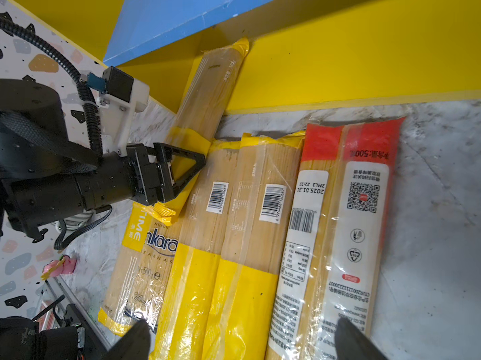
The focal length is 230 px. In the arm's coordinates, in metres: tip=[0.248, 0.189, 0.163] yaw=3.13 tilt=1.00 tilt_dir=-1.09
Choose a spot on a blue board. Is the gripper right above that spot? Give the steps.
Blue board: pixel (153, 23)
Going straight down, the gripper lands at: (328, 311)
Gap right in the picture ≈ -0.110 m
Gap up in the picture ≈ 0.269 m
Picture right, in the arm's axes = (cos(yaw), sin(yaw)) = (cos(3.13), sin(3.13)) = (-1.000, 0.012)
Picture up, in the arm's axes = (-sin(yaw), cos(yaw)) = (-0.012, -1.000)
Move = gap right * picture right + gap up * picture up = -0.110 * (-1.000, 0.012) + 0.269 * (-0.012, -1.000) = (0.107, -0.270) m
New position = tip + move = (0.248, 0.189) + (0.107, -0.270) = (0.355, -0.081) m
Distance to move = sqrt(0.107^2 + (-0.270)^2) = 0.290 m
Lined up (within 0.02 m)? 0.290 >= 0.02, so no
